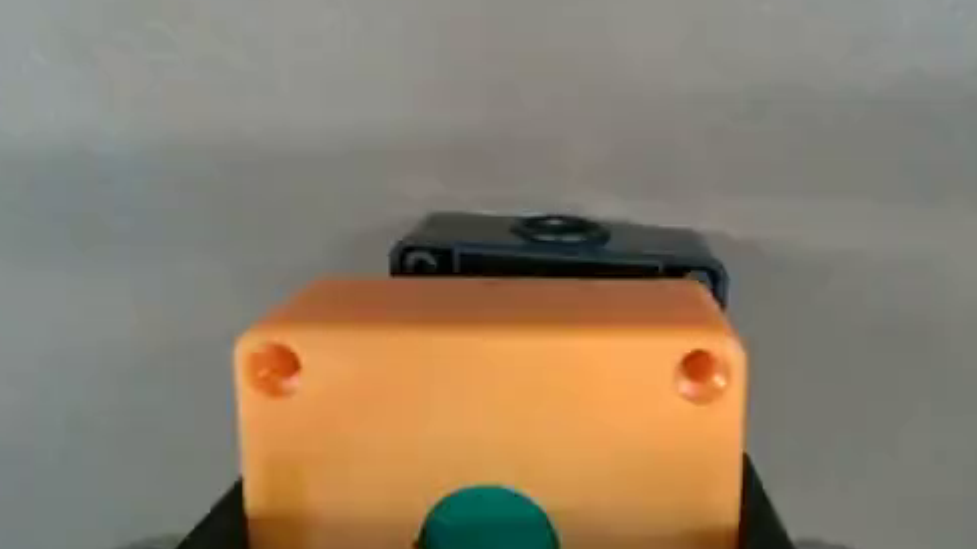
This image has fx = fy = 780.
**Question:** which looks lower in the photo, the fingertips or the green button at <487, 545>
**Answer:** the green button at <487, 545>

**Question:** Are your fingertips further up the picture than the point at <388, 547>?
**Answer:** yep

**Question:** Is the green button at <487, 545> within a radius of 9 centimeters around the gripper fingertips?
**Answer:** yep

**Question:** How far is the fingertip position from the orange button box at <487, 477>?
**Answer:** approx. 42 millimeters

